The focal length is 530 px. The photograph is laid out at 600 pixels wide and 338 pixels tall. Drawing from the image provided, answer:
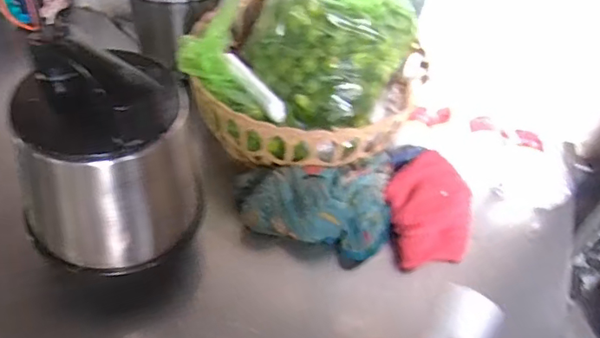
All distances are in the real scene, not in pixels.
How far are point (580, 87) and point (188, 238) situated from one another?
574 millimetres

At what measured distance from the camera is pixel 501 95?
2.962 ft

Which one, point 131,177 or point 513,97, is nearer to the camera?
point 131,177

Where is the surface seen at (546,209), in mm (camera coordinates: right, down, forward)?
(288, 52, 691)

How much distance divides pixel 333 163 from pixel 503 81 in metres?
0.392

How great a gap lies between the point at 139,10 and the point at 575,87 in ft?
2.006

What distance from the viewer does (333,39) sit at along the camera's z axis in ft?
2.162

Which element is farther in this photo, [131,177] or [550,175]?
[550,175]

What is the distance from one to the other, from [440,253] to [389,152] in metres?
0.142

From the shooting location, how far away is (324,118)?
650mm

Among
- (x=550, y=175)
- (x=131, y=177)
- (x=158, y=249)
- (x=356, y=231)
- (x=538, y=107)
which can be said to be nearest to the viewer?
(x=131, y=177)

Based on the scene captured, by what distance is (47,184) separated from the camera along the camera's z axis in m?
0.455

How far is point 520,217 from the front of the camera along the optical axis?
706 mm

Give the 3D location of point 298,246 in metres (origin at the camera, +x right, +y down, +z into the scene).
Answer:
(-0.005, 0.093, 0.630)

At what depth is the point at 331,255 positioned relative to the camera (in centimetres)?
63.0

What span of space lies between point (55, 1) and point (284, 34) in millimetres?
427

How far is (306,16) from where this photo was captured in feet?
2.177

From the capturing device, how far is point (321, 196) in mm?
604

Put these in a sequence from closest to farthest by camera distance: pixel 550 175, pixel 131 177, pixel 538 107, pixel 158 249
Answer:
pixel 131 177
pixel 158 249
pixel 550 175
pixel 538 107

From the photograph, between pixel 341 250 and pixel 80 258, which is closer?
pixel 80 258

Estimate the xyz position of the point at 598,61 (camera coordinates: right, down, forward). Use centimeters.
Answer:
(37.0, -13.1, 76.3)

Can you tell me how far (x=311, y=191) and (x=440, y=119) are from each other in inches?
8.88

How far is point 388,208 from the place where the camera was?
2.119 feet
